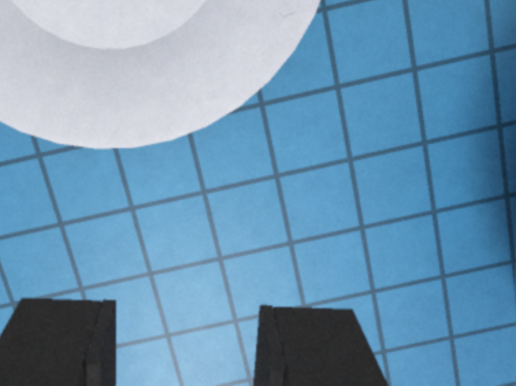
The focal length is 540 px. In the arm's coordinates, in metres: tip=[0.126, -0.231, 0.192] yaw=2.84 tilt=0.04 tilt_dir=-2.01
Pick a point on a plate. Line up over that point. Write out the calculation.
Plate: pixel (101, 2)
Going straight down, the gripper lands at: (191, 173)
Gap right in the picture: about -0.032 m
Gap up in the picture: about 0.059 m
Picture right, in the arm's axes = (cos(yaw), sin(yaw)) = (cos(2.84), sin(2.84)) = (-0.955, 0.297)
Picture up, in the arm's axes = (-sin(yaw), cos(yaw)) = (-0.297, -0.955)
Move = gap right * picture right + gap up * picture up = -0.032 * (-0.955, 0.297) + 0.059 * (-0.297, -0.955) = (0.013, -0.066) m
Goal = tip + move = (0.126, -0.231) + (0.013, -0.066) = (0.139, -0.297) m
Length of the move = sqrt(0.013^2 + (-0.066)^2) = 0.067 m
Lined up to begin with (within 0.02 m)? 0.067 >= 0.02, so no
